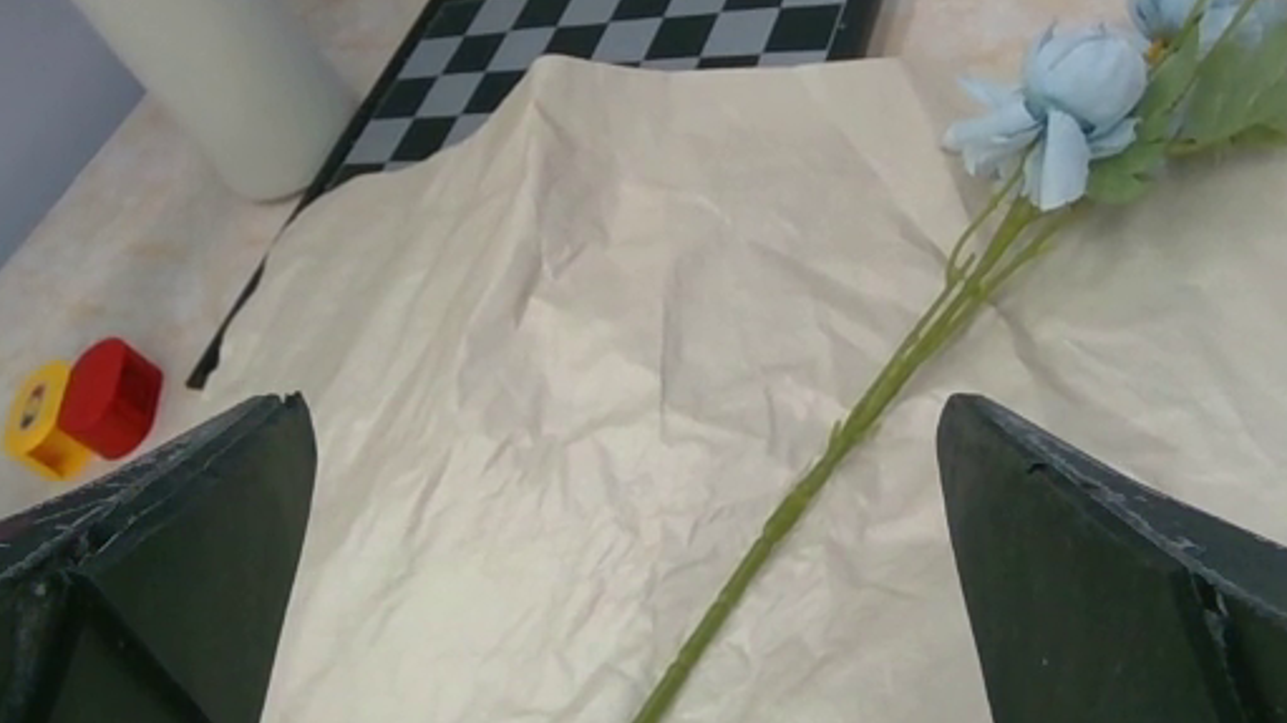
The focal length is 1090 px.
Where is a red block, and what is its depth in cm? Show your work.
Position in the image: (114, 386)
Opposite edges: (86, 448), (134, 351)
Apparent size = sqrt((134 - 86)**2 + (448 - 351)**2) = 108 px
True size ~ 5.7 cm
Depth = focal length * true size / apparent size = 1090 * 5.7 / 108 = 57.5 cm
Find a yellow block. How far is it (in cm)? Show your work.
Position in the image: (41, 447)
Opposite edges: (30, 377), (53, 480)
Apparent size = sqrt((53 - 30)**2 + (480 - 377)**2) = 106 px
True size ~ 6.1 cm
Depth = focal length * true size / apparent size = 1090 * 6.1 / 106 = 62.7 cm
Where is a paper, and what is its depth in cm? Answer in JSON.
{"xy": [580, 316], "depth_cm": 46.3}
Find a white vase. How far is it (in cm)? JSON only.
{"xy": [195, 26], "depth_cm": 59.6}
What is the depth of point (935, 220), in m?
0.465
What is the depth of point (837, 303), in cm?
44.8
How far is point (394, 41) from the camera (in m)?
0.758
